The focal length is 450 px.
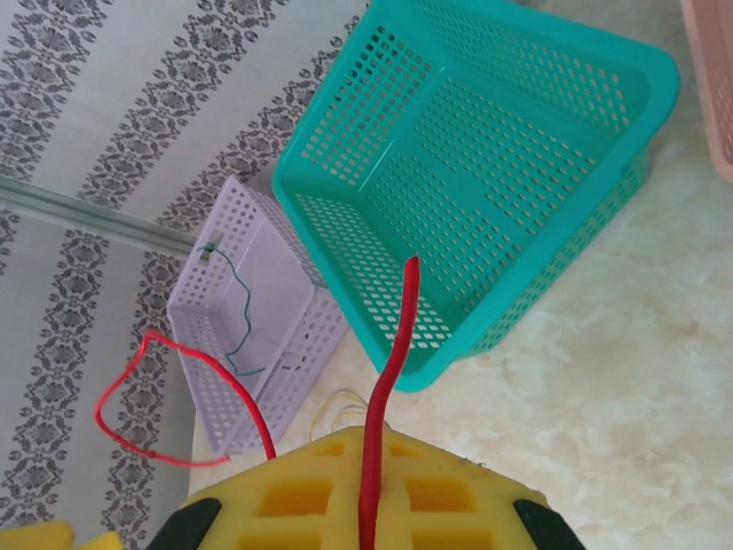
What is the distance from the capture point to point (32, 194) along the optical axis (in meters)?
0.730

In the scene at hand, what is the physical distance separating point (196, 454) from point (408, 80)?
0.641m

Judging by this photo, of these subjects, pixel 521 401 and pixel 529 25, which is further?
pixel 521 401

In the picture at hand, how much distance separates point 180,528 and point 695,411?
0.320 meters

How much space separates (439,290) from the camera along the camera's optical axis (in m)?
0.441

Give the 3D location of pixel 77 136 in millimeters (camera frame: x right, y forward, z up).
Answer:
(-413, 636, 204)

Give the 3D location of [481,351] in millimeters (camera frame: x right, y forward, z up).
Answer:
(93, 366, -58)

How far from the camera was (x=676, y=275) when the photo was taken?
302mm

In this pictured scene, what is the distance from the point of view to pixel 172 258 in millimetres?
894

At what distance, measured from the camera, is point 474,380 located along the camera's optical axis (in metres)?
0.393

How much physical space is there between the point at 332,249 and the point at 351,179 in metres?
0.153

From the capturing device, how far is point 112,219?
2.656ft

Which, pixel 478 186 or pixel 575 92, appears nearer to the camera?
pixel 575 92

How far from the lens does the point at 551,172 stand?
1.255ft

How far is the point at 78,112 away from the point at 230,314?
1.170 feet

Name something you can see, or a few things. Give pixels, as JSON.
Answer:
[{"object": "thin red cable", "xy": [395, 345]}, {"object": "thin dark green cable", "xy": [249, 303]}]

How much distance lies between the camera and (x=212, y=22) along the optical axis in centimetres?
49.0

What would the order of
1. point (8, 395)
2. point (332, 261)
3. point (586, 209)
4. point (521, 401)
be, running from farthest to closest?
point (8, 395) > point (332, 261) > point (521, 401) > point (586, 209)
